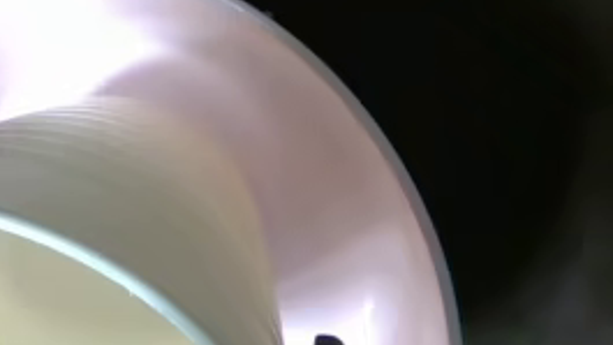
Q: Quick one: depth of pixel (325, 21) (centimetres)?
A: Looks like 14.1 cm.
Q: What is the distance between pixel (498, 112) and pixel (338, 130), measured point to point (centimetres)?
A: They're about 3.0 cm apart.
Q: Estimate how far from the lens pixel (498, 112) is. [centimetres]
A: Depth: 13.9 cm.
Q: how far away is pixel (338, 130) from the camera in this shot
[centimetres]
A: It's about 13.5 cm away.
